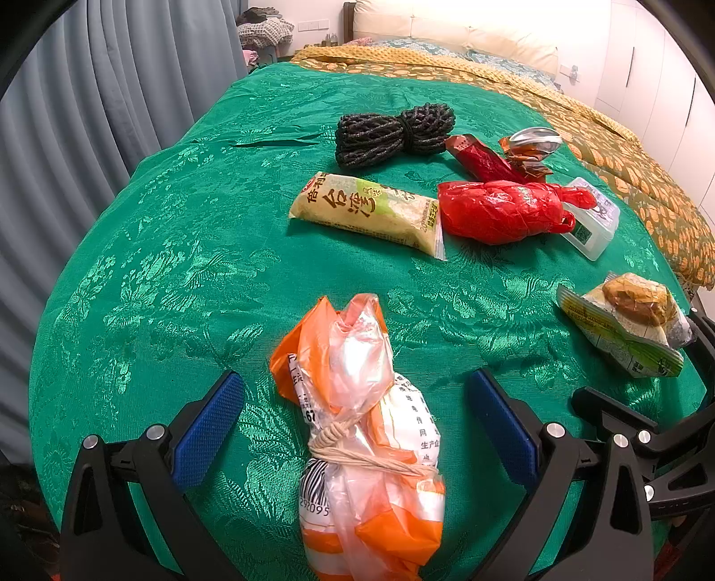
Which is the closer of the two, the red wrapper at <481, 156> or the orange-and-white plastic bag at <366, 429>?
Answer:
the orange-and-white plastic bag
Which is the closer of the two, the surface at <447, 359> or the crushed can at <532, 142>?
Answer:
the surface at <447, 359>
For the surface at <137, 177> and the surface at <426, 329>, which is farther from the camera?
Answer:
the surface at <137, 177>
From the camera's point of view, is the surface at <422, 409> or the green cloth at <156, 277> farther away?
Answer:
the green cloth at <156, 277>
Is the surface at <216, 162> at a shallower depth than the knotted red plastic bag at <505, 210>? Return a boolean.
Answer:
false
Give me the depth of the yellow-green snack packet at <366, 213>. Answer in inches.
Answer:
about 5.8 in
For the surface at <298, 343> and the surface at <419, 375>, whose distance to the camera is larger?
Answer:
the surface at <419, 375>
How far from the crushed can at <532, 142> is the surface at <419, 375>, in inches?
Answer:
about 7.5 in
